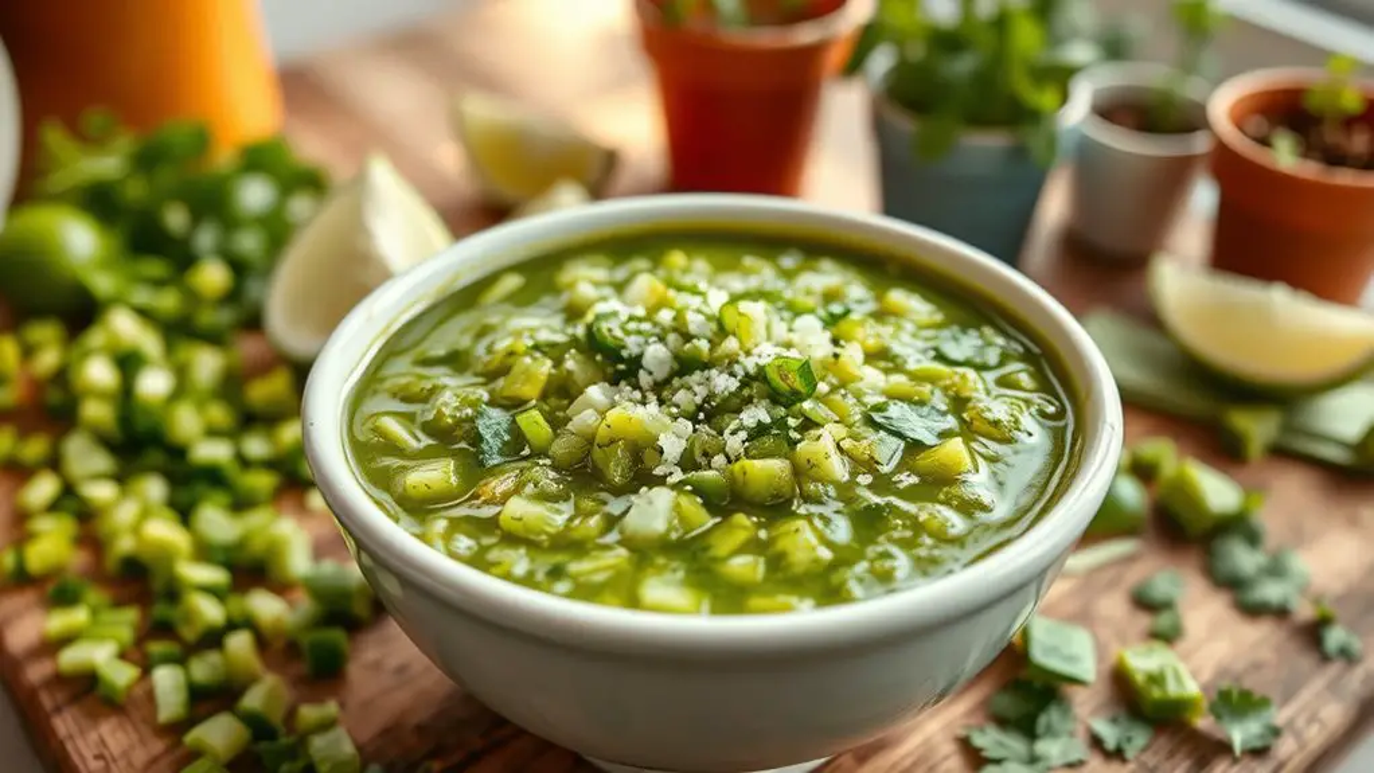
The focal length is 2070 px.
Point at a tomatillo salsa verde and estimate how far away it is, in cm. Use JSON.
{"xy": [711, 426], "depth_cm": 38.1}
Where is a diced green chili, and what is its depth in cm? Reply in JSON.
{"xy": [1160, 684], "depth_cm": 41.4}
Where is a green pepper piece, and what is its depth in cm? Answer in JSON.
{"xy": [1201, 499], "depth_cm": 46.1}
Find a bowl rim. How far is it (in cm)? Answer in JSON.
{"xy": [703, 628], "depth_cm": 33.4}
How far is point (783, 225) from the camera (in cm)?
44.6
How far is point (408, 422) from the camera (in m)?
0.390
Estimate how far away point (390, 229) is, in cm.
50.8
